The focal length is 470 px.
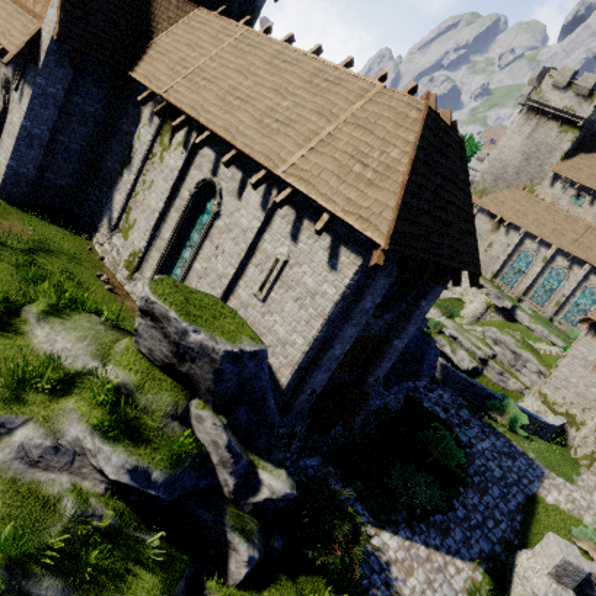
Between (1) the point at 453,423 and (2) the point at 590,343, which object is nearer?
(1) the point at 453,423

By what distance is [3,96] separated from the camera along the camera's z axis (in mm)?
15207

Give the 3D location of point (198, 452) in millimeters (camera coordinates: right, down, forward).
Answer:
(-2034, 3075, 9524)

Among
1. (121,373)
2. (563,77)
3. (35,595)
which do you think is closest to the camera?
(35,595)

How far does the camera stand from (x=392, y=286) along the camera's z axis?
13.6 meters

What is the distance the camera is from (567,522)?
1851 centimetres

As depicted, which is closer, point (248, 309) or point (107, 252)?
point (248, 309)

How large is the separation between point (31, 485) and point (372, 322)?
8.89m

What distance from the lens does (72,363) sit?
9210 millimetres

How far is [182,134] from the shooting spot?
1412 centimetres

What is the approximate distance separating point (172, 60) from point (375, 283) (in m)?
10.6

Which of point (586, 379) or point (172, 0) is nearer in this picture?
point (172, 0)

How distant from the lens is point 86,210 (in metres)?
17.0

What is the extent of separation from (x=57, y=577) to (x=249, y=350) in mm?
4965

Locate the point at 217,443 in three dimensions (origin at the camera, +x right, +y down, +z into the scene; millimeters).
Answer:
(-1664, 2920, 9609)

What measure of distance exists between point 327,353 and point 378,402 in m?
5.92

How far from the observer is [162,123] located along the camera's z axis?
1496 cm

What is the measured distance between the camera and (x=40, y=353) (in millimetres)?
9206

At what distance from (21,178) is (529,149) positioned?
46995mm

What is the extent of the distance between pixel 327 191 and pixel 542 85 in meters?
46.4

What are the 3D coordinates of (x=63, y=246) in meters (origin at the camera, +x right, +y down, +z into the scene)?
(-7.95, -1.76, 15.15)

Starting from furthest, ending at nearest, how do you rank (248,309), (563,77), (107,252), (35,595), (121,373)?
1. (563,77)
2. (107,252)
3. (248,309)
4. (121,373)
5. (35,595)

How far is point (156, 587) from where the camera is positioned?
8.41m
